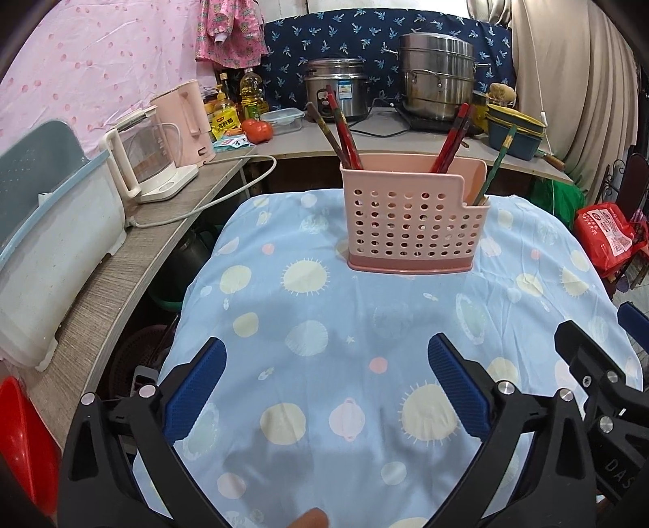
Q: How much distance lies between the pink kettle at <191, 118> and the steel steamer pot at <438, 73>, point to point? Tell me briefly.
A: About 0.739 m apart.
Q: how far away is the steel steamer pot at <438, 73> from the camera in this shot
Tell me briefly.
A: Depth: 0.559 m.
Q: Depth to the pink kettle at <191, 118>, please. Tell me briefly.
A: Close to 0.486 m.
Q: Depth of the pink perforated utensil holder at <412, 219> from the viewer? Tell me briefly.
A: Roughly 0.275 m.
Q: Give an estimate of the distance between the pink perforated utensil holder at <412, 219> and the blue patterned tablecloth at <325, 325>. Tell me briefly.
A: Around 0.160 m.
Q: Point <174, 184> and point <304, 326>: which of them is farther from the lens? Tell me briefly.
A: Looks like point <174, 184>.
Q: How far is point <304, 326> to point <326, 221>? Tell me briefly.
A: Around 0.207 m.
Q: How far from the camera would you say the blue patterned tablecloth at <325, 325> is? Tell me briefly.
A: Somewhere near 0.288 m.
